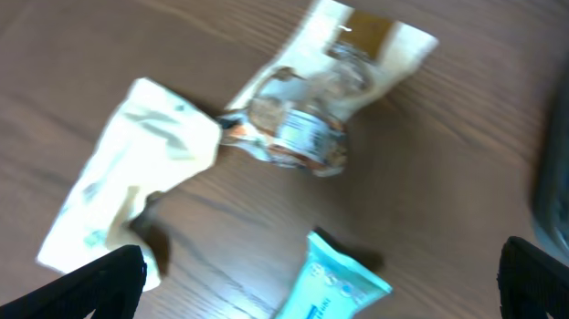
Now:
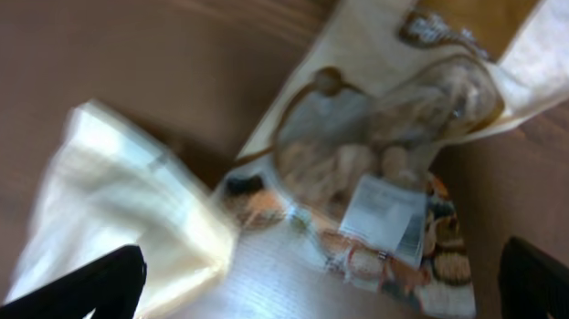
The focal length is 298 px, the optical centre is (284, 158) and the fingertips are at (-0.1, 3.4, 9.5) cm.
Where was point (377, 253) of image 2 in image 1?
[298, 155]
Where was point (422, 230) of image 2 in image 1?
[322, 140]
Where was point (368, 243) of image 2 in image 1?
[293, 151]
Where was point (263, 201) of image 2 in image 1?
[240, 131]
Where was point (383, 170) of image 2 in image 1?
[303, 108]
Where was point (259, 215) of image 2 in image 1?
[237, 138]
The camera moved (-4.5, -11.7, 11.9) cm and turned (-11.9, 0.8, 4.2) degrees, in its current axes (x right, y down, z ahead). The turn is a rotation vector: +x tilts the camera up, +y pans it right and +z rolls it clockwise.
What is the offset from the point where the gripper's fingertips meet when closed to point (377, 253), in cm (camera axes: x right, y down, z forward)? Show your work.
Match in image 1: (298, 155)
Lens distortion: small
Corrected for the turn = (298, 155) rotated by (11.9, -0.8, -4.2) degrees = (292, 91)
Parallax in y = 91 - 253 = -162 px
Pixels from centre = 91 - 158 = -67 px
Depth = (focal length × move down - pixels from centre × move ahead) / parallax = (298 × (-11.7) - (-67) × 11.9) / (-162) = (-3486.6 - (-797.3)) / (-162) = -2689.3 / (-162) = 16.6 cm
Right of the camera = (x - centre x) × depth / focal length = (377 - 284) × 16.6 / 298 = 5.2 cm
Down from the camera = (y - centre y) × depth / focal length = (253 - 158) × 16.6 / 298 = 5.3 cm
From the fingertips = (right, down, depth) - fingertips = (5.2, 5.3, 16.6) - (-0.1, 3.4, 9.5) = (5.3, 1.9, 7.1) cm
Is that point where the fingertips would close? no
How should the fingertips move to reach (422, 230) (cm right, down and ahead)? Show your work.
Match in image 1: (322, 140)
Lens distortion: small
Corrected for the turn = (322, 140) rotated by (11.9, -0.8, -4.2) degrees = (315, 74)
Parallax in y = 74 - 230 = -156 px
Pixels from centre = 74 - 158 = -84 px
Depth = (focal length × move down - pixels from centre × move ahead) / parallax = (298 × (-11.7) - (-84) × 11.9) / (-156) = (-3486.6 - (-999.6)) / (-156) = -2487 / (-156) = 15.9 cm
Right of the camera = (x - centre x) × depth / focal length = (422 - 284) × 15.9 / 298 = 7.4 cm
Down from the camera = (y - centre y) × depth / focal length = (230 - 158) × 15.9 / 298 = 3.8 cm
From the fingertips = (right, down, depth) - fingertips = (7.4, 3.8, 15.9) - (-0.1, 3.4, 9.5) = (7.5, 0.4, 6.4) cm
Is that point where the fingertips would close? no
